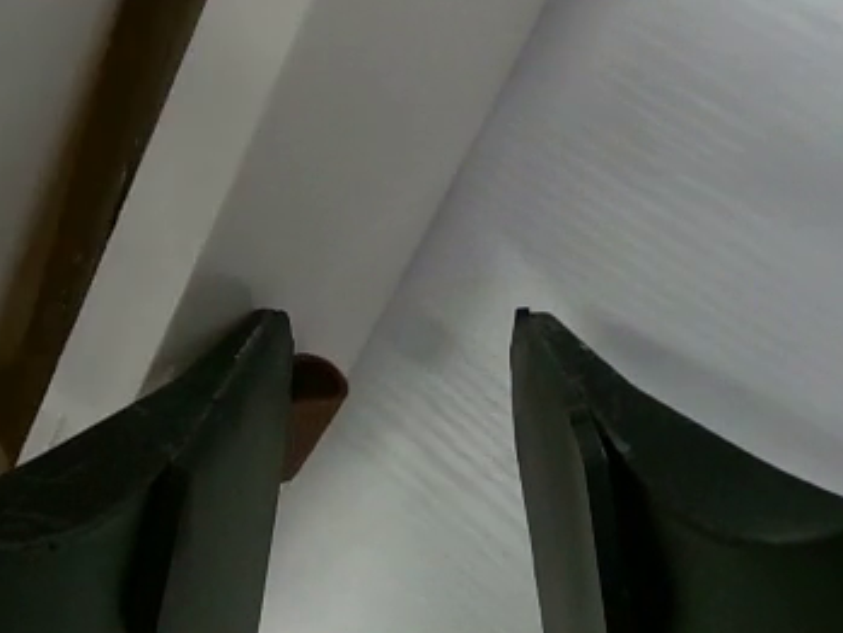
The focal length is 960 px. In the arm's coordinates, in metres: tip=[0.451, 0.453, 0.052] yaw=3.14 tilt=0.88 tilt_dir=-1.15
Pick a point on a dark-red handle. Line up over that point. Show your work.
Dark-red handle: pixel (317, 390)
Spot straight below the gripper: (491, 290)
Error right in the image ~ -0.017 m
Error up in the image ~ -0.013 m
Image right, in the arm's axes = (cos(yaw), sin(yaw)) = (cos(3.14), sin(3.14)) = (-1.000, 0.002)
Image up, in the arm's axes = (-sin(yaw), cos(yaw)) = (-0.002, -1.000)
Move = error right * image right + error up * image up = -0.017 * (-1.000, 0.002) + (-0.013) * (-0.002, -1.000) = (0.017, 0.013) m
New position = tip + move = (0.451, 0.453) + (0.017, 0.013) = (0.468, 0.466) m
Length of the move = sqrt(0.017**2 + 0.013**2) = 0.021 m
Lined up before the move (within 0.02 m)? 0.021 >= 0.02, so no
